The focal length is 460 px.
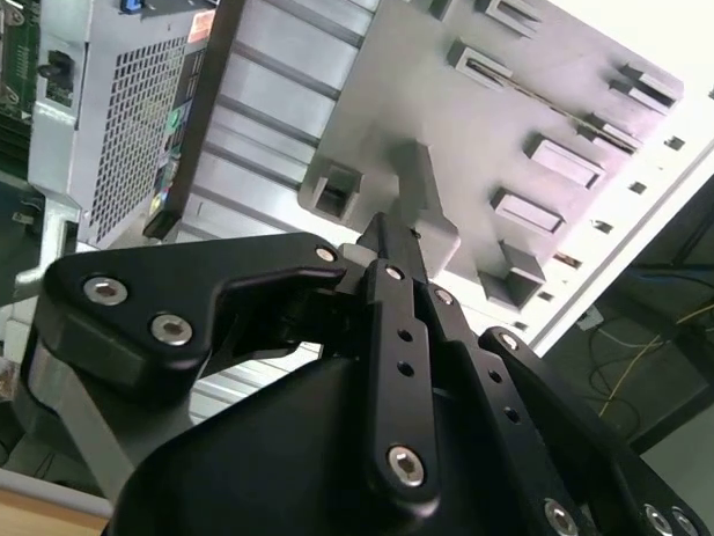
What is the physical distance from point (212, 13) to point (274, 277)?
10.10 inches

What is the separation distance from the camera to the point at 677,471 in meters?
1.633

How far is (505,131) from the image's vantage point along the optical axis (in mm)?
336

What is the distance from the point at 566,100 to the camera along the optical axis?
12.69 inches

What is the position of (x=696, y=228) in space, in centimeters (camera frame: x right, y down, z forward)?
(92.8, -10.8, 123.7)

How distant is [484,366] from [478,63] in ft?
0.825

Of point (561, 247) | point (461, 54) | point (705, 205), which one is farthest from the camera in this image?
point (705, 205)

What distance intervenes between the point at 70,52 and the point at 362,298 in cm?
14.8

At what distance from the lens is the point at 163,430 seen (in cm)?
7.0

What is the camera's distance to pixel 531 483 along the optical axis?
0.233ft

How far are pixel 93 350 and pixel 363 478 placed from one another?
44 millimetres

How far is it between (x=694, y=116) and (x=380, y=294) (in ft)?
1.141

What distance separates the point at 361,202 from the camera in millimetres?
371

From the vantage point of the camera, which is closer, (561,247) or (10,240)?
(10,240)

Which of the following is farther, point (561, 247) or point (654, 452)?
point (654, 452)

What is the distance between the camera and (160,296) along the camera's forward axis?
78 millimetres

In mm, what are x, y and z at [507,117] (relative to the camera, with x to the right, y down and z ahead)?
(109, -109, 330)

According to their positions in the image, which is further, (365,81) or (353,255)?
(365,81)

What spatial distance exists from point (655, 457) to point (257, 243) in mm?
2115

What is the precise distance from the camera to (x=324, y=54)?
1.048ft

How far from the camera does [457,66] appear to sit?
0.958 feet

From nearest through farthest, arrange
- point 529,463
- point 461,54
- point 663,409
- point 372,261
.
point 529,463 → point 372,261 → point 461,54 → point 663,409

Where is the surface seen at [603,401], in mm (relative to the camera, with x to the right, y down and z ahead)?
(882, 476, 1629)
